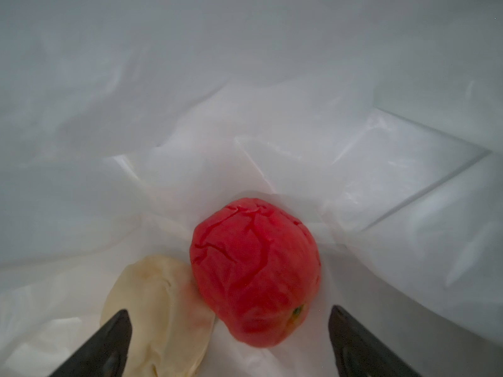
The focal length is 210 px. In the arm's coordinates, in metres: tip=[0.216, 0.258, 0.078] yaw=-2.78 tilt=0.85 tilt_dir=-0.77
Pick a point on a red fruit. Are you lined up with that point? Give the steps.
Red fruit: at (254, 250)
Going straight down, the gripper lands at: (240, 309)
Error right in the image ~ 0.008 m
Error up in the image ~ 0.028 m
Image right, in the arm's axes = (cos(yaw), sin(yaw)) = (cos(-2.78), sin(-2.78)) = (-0.935, -0.354)
Image up, in the arm's axes = (-sin(yaw), cos(yaw)) = (0.354, -0.935)
Move = error right * image right + error up * image up = 0.008 * (-0.935, -0.354) + 0.028 * (0.354, -0.935) = (0.002, -0.029) m
Goal = tip + move = (0.216, 0.258) + (0.002, -0.029) = (0.218, 0.229) m
Length of the move = sqrt(0.002**2 + (-0.029)**2) = 0.029 m
Lined up (within 0.02 m)? 0.029 >= 0.02, so no
